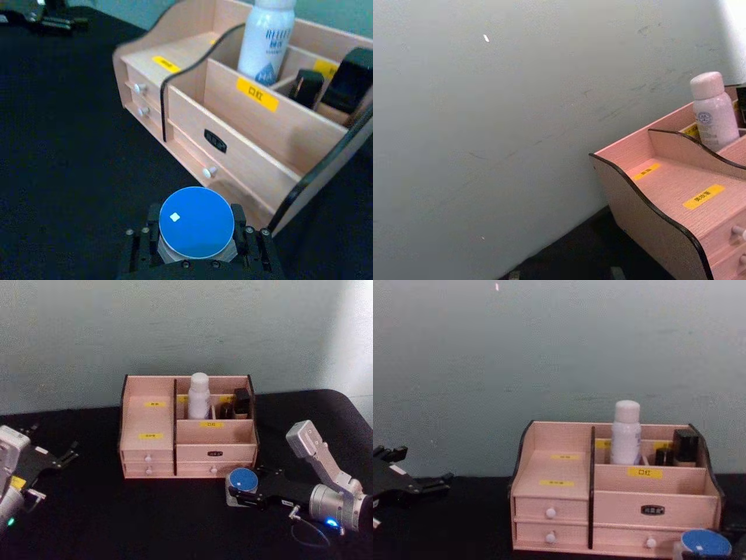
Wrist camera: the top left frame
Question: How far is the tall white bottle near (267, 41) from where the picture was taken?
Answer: 8.3 inches.

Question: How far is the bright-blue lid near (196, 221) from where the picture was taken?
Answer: 5.6 inches.

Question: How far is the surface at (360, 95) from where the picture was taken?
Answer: 7.0 inches.

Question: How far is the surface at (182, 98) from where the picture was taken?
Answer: 9.2 inches.

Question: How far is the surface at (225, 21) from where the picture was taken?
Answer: 14.1 inches.

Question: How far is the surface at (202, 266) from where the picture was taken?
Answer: 4.0 inches.

